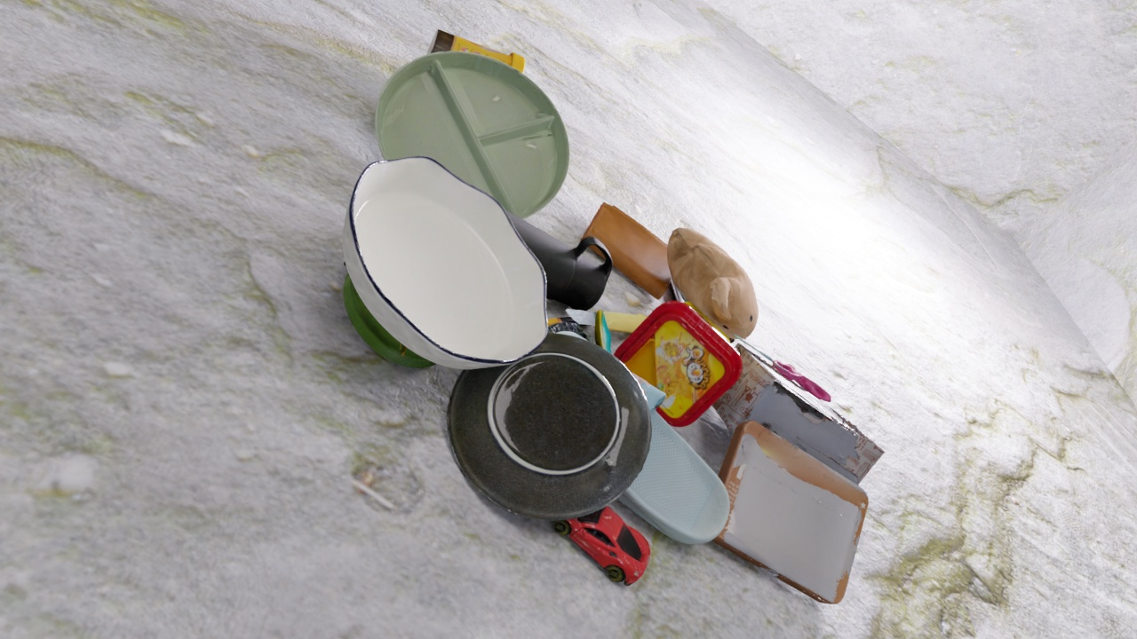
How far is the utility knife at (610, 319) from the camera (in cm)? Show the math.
Edges: (565, 311), (645, 318)
Physical span across the view ≈ 9.3 cm
Apparent span = √((645 − 565)² + (318 − 311)²) = 80 px
Focal length ≈ 820 px
Distance = focal length × physical span ÷ apparent span = 820 × 9.3 ÷ 80 = 95.3 cm
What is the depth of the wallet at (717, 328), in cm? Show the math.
Edges: (668, 286), (732, 342)
Physical span across the view ≈ 11.8 cm
Apparent span = √((732 − 668)² + (342 − 286)²) = 85 px
Distance = focal length × physical span ÷ apparent span = 820 × 11.8 ÷ 85 = 113.8 cm
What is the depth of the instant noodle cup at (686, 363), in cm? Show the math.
Edges: (641, 322), (716, 401)
Physical span across the view ≈ 12.2 cm
Apparent span = √((716 − 641)² + (401 − 322)²) = 109 px
Distance = focal length × physical span ÷ apparent span = 820 × 12.2 ÷ 109 = 91.8 cm
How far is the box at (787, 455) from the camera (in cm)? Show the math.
Edges: (738, 343), (838, 602)
Physical span across the view ≈ 30.4 cm
Apparent span = √((838 − 738)² + (602 − 343)²) = 278 px
Distance = focal length × physical span ÷ apparent span = 820 × 30.4 ÷ 278 = 89.7 cm
